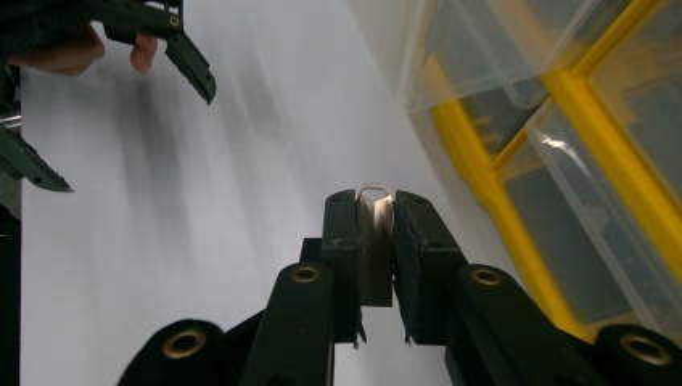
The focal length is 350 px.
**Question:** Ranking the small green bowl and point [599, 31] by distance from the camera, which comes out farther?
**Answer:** Not in frame

**Question:** Point to a small pale strip, then give the depth in centimeters.
**Answer:** [373, 242], 9.2 cm

